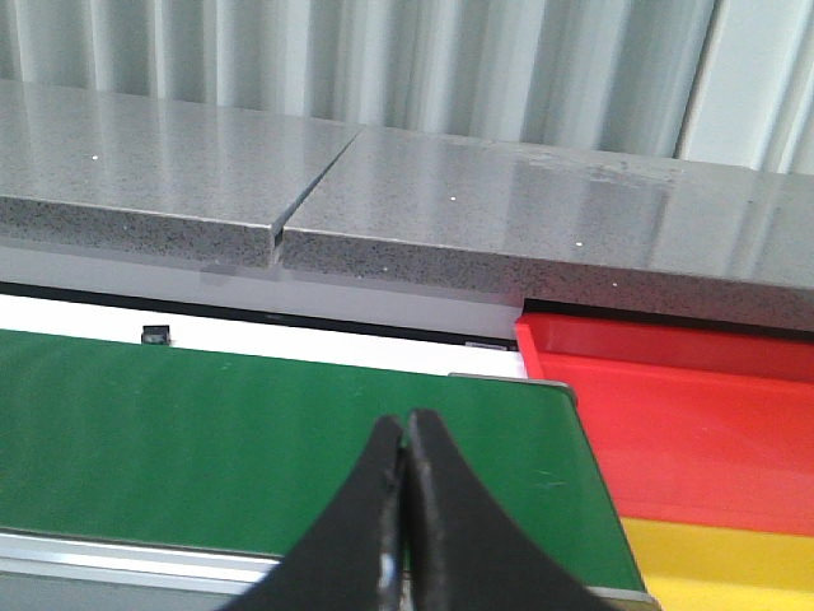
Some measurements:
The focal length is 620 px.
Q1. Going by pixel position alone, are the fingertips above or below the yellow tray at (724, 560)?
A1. Above.

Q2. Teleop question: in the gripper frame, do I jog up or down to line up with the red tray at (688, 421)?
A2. Down.

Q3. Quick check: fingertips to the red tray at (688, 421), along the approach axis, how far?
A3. 32.2cm.

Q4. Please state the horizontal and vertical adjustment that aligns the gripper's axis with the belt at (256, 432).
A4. Left: 7.8cm, down: 10.6cm.

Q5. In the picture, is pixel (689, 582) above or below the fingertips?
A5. Below.

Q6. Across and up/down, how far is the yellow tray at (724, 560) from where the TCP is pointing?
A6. Right: 16.9cm, down: 18.5cm.

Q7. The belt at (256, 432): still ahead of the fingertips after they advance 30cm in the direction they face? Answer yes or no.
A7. No.

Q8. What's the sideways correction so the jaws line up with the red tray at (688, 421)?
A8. Right: 21.4cm.

